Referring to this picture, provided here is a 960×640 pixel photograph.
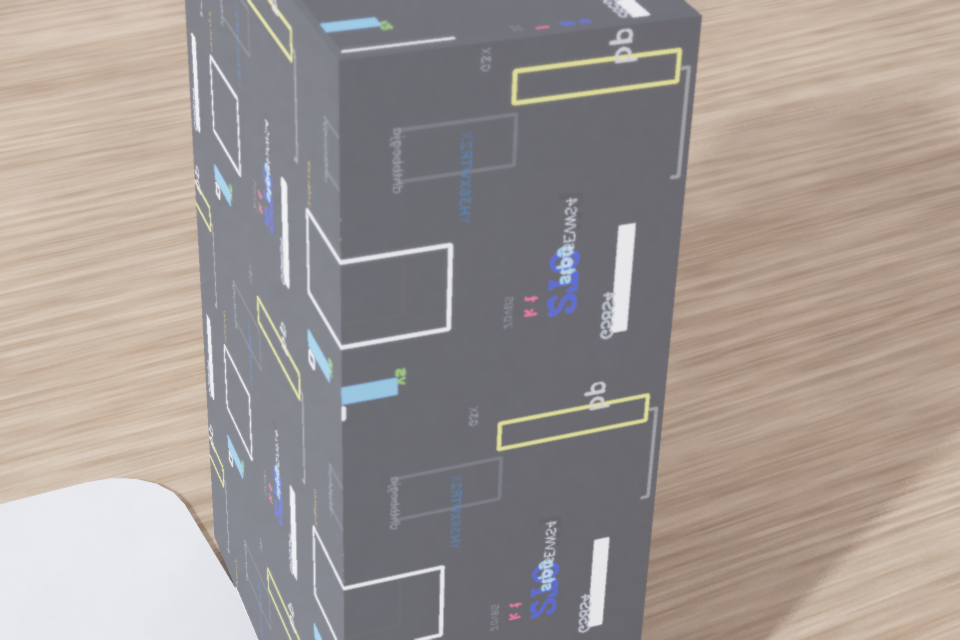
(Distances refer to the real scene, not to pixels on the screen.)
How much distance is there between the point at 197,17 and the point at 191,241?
200 millimetres

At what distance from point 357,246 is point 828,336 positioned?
0.837 feet

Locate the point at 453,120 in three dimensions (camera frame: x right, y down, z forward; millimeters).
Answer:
(-4, -29, 272)

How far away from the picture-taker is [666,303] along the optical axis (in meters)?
0.304

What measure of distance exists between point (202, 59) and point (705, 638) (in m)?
0.161

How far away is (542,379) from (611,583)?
0.049 meters

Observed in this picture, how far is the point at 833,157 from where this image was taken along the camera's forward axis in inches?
23.57

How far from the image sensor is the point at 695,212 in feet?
1.850

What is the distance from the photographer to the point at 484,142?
276 mm

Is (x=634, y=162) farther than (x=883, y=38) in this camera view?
No

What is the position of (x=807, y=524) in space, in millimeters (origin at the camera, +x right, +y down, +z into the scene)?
(76, 47, 434)

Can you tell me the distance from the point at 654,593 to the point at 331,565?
0.383 feet

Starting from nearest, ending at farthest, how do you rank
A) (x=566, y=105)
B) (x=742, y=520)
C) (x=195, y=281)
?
(x=566, y=105)
(x=742, y=520)
(x=195, y=281)

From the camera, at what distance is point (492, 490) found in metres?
0.310

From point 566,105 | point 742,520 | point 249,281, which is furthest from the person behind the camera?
point 742,520

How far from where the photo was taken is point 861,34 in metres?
0.686

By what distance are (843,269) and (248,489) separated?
22.7 centimetres

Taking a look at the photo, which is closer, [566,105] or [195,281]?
[566,105]

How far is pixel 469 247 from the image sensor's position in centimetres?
28.4

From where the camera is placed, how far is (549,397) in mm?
305

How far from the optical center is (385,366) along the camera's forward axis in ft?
0.950

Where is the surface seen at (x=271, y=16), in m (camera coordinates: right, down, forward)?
(-0.032, -0.047, 0.292)

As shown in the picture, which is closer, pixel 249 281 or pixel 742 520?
pixel 249 281
